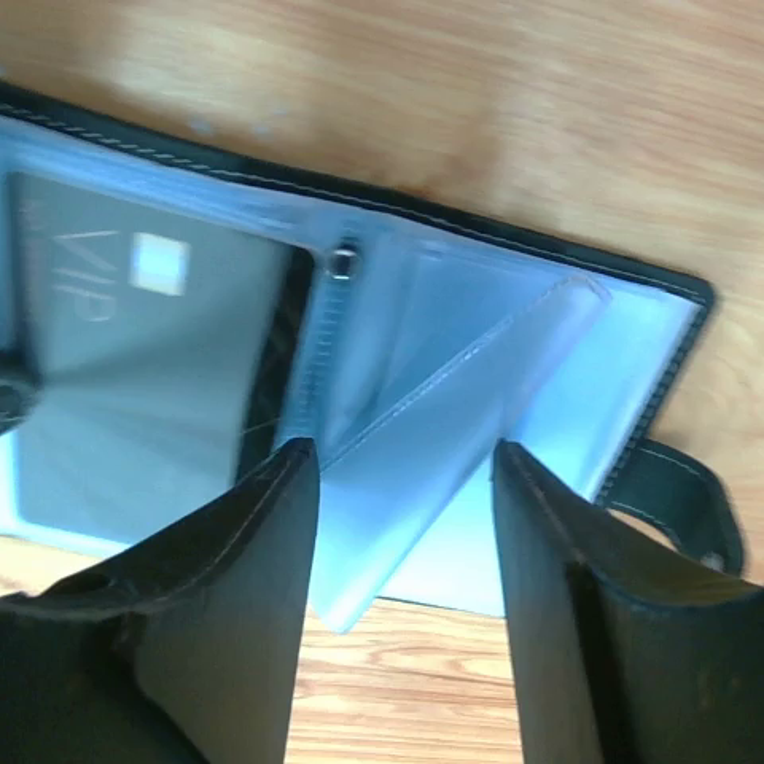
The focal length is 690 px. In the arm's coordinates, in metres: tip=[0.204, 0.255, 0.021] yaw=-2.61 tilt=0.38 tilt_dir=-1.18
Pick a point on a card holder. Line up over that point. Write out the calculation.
Card holder: at (247, 301)
Where the gripper would land: (379, 461)
Error right in the picture ≈ -0.024 m
Error up in the picture ≈ 0.038 m
Picture right, in the arm's axes = (cos(yaw), sin(yaw)) = (cos(-2.61), sin(-2.61)) = (-0.862, -0.507)
Picture up, in the arm's axes = (-sin(yaw), cos(yaw)) = (0.507, -0.862)
Move = error right × picture right + error up × picture up = -0.024 × (-0.862, -0.507) + 0.038 × (0.507, -0.862) = (0.040, -0.021) m
Target = tip + move = (0.204, 0.255) + (0.040, -0.021) = (0.244, 0.234) m
Length of the move = √(0.040² + (-0.021)²) = 0.045 m
Lined up before the move (within 0.02 m)? 0.045 ≥ 0.02, so no
